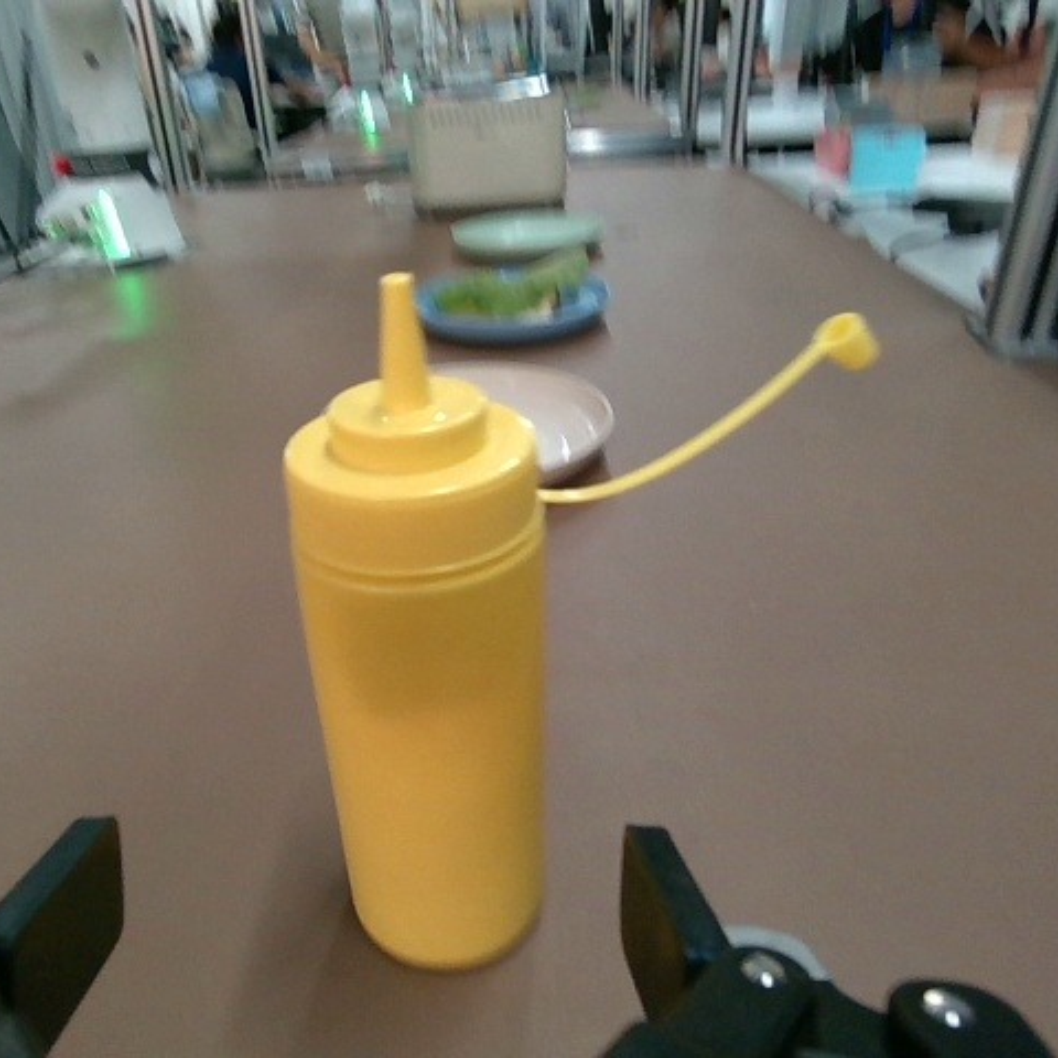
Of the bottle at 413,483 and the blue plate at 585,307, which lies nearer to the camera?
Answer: bottle
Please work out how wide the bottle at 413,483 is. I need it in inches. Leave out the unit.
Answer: 2.3
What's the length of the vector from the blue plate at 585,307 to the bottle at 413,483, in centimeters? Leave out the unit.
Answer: 69.4
